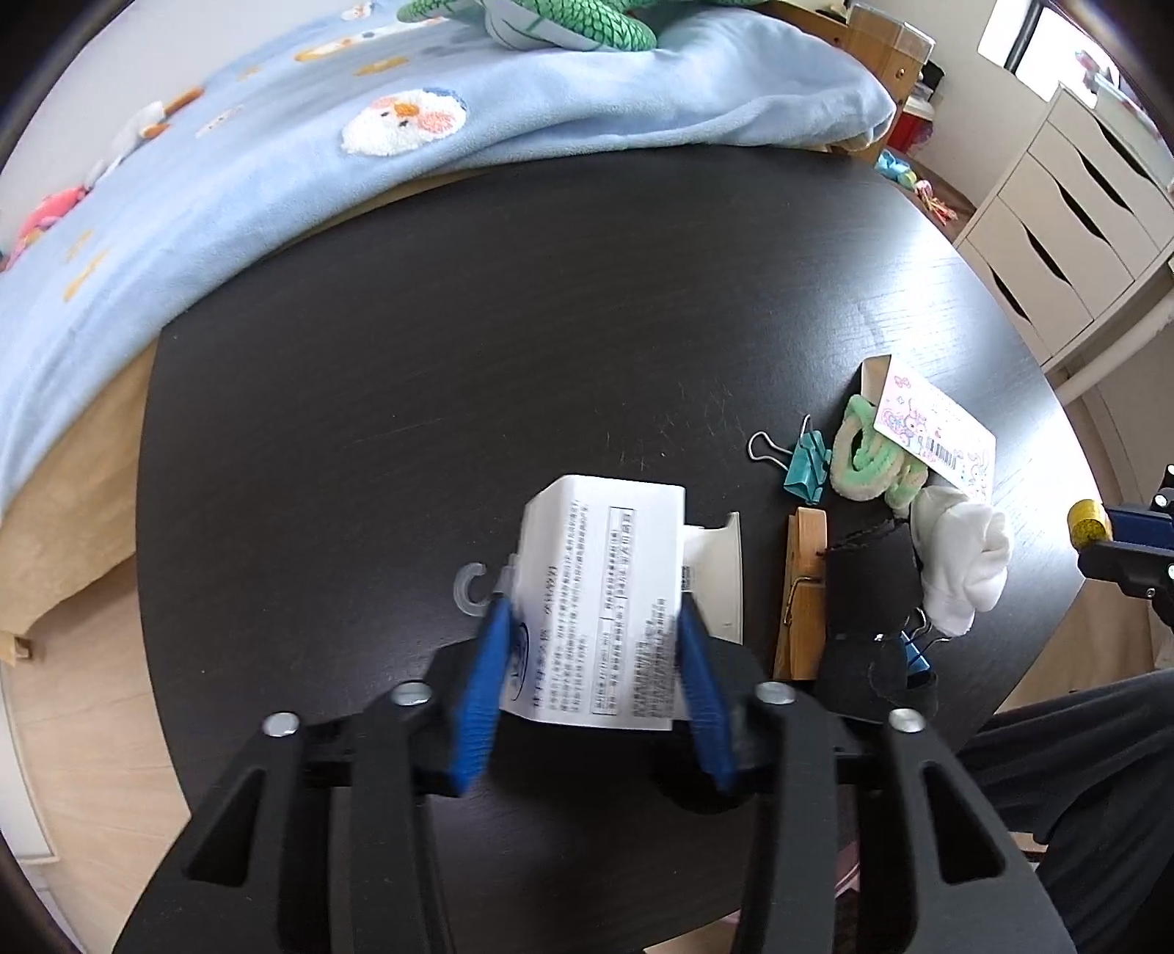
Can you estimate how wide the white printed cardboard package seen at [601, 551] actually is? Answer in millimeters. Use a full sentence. The width of the white printed cardboard package seen at [601, 551] is 45mm.
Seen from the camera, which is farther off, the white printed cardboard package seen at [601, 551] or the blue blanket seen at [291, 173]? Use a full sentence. Ranking the white printed cardboard package seen at [601, 551] and the blue blanket seen at [291, 173] by depth, the farther comes out as the blue blanket.
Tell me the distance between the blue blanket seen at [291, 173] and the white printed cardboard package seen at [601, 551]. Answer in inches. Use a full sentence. The segment joining the blue blanket seen at [291, 173] and the white printed cardboard package seen at [601, 551] has a length of 11.8in.
